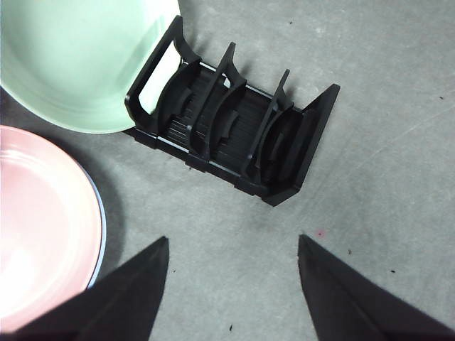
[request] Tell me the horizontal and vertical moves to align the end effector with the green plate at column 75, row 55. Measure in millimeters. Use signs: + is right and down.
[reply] -144, -63
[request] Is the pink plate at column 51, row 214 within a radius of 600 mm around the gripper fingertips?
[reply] yes
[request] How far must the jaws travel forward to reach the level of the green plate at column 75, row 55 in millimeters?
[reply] 206
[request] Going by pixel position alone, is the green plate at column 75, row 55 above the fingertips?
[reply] yes
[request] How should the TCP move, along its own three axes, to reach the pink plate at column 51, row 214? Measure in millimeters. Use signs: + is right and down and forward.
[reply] -172, 78, 165
